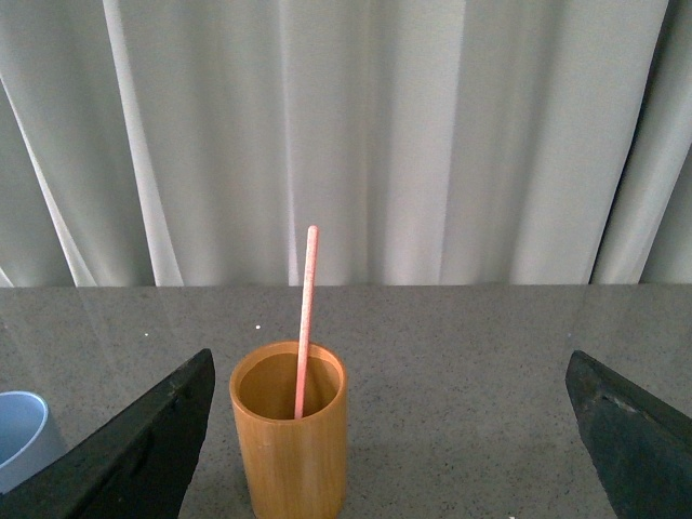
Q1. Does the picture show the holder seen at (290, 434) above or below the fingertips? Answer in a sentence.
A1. The holder seen at (290, 434) appears below the fingertips in the picture.

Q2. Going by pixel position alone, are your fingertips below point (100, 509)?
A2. No.

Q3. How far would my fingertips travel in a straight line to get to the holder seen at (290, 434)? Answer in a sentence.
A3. From the end effector fingertips to the holder it is 20.0 centimeters.

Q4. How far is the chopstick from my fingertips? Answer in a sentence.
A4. The distance separating the chopstick from the fingertips is 22.9 centimeters.

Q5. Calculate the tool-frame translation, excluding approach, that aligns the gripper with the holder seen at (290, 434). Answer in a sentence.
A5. To line the gripper up with the holder seen at (290, 434) in its own frame, it should move 4.4 centimeters to the left and 16.2 centimeters down.

